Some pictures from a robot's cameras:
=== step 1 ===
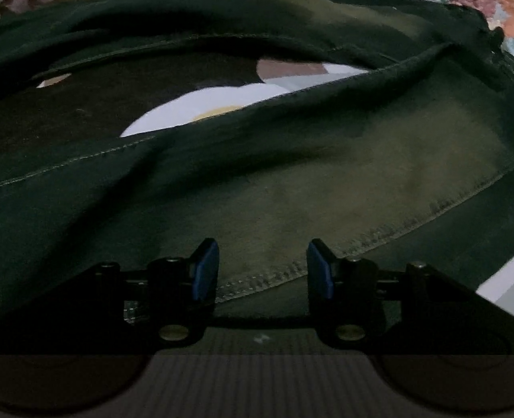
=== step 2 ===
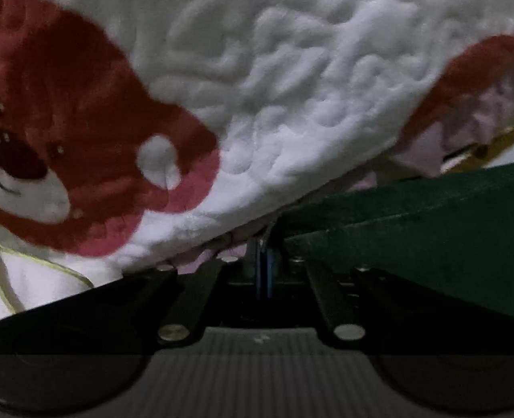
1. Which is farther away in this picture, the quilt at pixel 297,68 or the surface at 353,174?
the surface at 353,174
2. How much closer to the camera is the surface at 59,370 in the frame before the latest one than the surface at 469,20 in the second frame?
4.7 centimeters
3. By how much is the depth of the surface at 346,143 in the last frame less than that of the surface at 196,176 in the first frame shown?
3.4 centimeters
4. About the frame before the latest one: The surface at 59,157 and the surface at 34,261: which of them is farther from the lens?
the surface at 59,157
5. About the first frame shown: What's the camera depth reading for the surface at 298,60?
about 26.6 centimeters
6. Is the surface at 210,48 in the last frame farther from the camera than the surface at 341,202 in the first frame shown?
no
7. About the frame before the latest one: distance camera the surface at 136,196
about 17.6 centimeters
